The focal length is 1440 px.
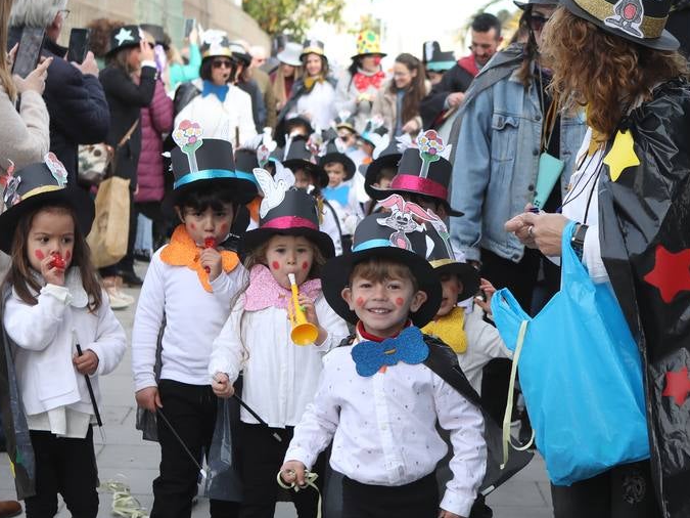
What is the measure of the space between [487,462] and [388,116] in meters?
8.81

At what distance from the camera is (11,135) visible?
5812 mm

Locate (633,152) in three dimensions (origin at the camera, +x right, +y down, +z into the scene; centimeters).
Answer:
(72, -27, 357)

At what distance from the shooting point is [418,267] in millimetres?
4216

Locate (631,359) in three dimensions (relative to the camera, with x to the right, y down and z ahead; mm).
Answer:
(720, 253, 3577)

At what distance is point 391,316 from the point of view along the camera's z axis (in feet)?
13.7

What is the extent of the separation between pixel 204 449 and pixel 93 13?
10749 mm

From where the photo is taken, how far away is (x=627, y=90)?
3.63 metres

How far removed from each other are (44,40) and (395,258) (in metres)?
3.57

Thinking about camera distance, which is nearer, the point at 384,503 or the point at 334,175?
the point at 384,503

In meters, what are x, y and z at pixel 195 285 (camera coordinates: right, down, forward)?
(-0.53, 0.09, 5.16)

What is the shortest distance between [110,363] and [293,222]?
846 mm

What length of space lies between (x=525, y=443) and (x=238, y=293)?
4.26 feet

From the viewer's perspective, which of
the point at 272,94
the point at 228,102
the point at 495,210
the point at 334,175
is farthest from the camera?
the point at 272,94

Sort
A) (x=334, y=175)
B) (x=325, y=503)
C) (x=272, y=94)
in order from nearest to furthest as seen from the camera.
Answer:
(x=325, y=503), (x=334, y=175), (x=272, y=94)

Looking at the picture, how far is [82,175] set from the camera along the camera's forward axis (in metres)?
8.54

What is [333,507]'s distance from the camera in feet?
15.3

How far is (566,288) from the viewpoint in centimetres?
363

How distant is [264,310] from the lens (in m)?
4.93

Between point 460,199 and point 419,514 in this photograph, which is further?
point 460,199

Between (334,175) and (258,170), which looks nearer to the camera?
(258,170)

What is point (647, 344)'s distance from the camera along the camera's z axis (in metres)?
3.54

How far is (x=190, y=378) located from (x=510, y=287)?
148cm
